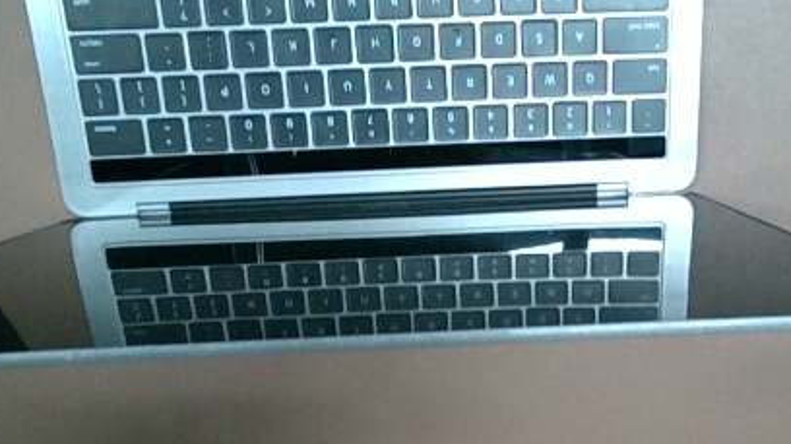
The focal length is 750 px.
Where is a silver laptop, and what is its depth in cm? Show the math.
Pixel: (301, 24)
Edge pixels: (31, 27), (700, 27)
Apparent size = 700 - 31 = 669 px
Physical size: about 30.0 cm
Depth = focal length * physical size / apparent size = 750 * 30.0 / 669 = 33.6 cm
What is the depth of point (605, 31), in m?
0.34
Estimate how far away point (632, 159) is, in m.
0.36
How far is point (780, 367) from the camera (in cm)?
40.3
